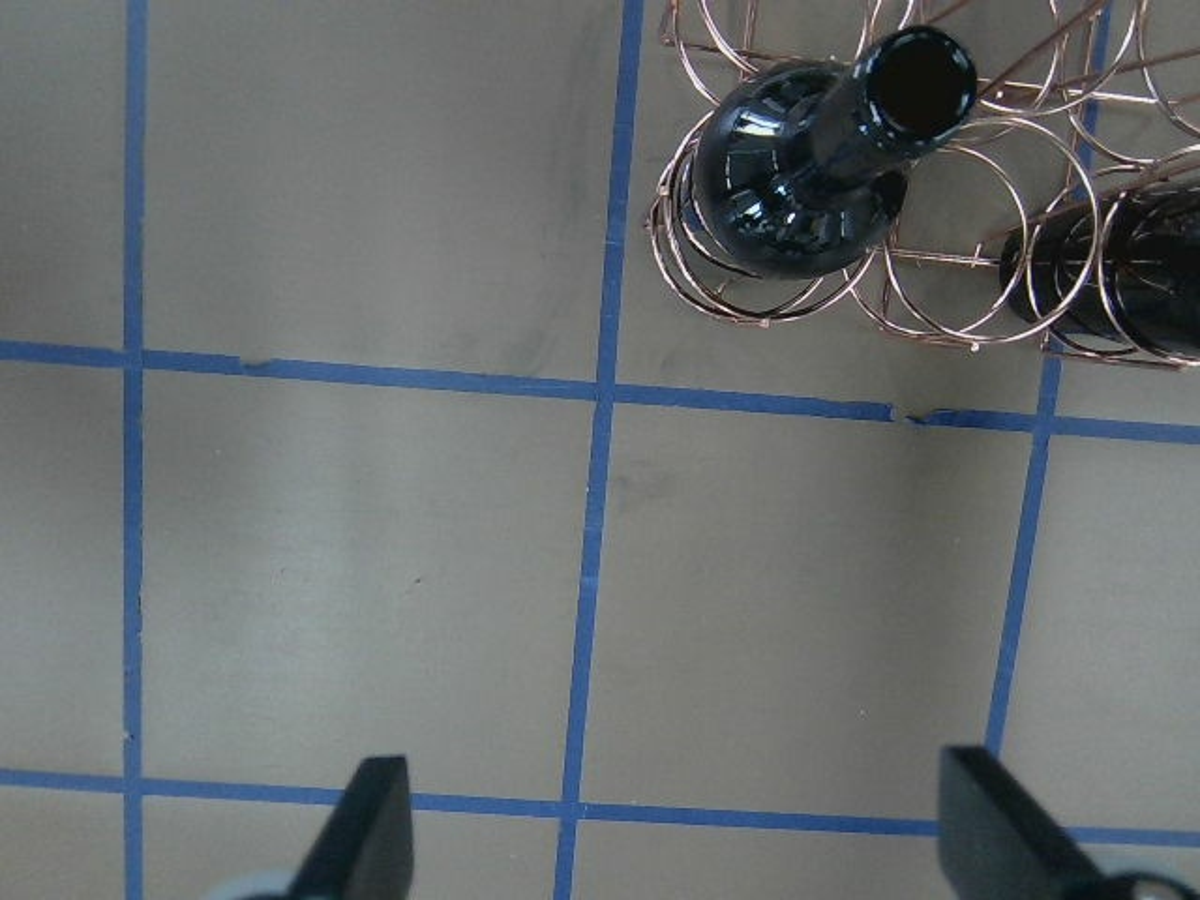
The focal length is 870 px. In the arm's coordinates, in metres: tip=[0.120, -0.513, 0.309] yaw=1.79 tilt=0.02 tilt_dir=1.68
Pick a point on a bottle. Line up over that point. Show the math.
Bottle: pixel (807, 154)
Where the gripper would land: (615, 504)
Error right in the image ≈ 0.049 m
Error up in the image ≈ 0.133 m
Image right, in the arm's axes = (cos(yaw), sin(yaw)) = (cos(1.79), sin(1.79)) = (-0.217, 0.976)
Image up, in the arm's axes = (-sin(yaw), cos(yaw)) = (-0.976, -0.217)
Move = error right * image right + error up * image up = 0.049 * (-0.217, 0.976) + 0.133 * (-0.976, -0.217) = (-0.140, 0.019) m
Target = tip + move = (0.120, -0.513) + (-0.140, 0.019) = (-0.020, -0.494) m
Length of the move = sqrt((-0.140)^2 + 0.019^2) = 0.141 m
Already lined up (within 0.02 m)? 0.141 >= 0.02, so no
